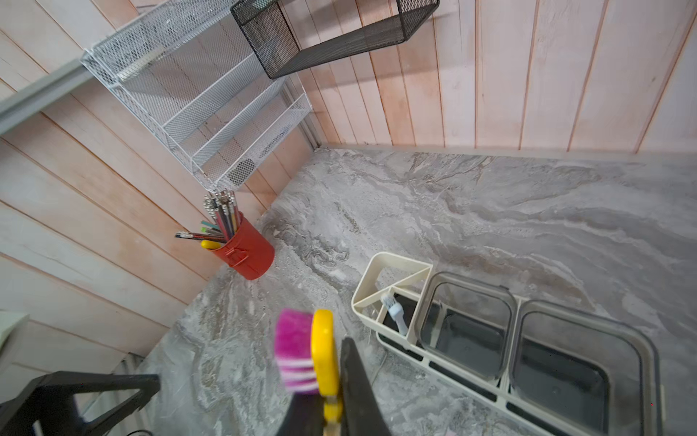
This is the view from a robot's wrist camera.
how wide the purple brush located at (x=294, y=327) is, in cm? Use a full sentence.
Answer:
Measured across, the purple brush located at (x=294, y=327) comes to 1.1 cm.
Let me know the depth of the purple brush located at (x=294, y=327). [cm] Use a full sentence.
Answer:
The purple brush located at (x=294, y=327) lies at roughly 6.9 cm from the camera.
